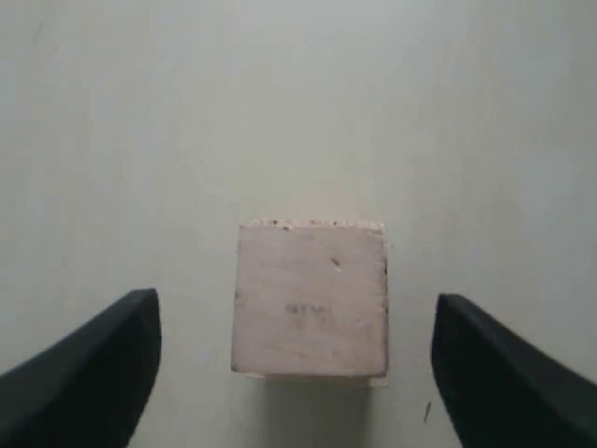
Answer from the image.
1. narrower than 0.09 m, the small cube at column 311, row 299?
yep
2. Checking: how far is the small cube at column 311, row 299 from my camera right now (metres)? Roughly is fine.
about 0.12 m
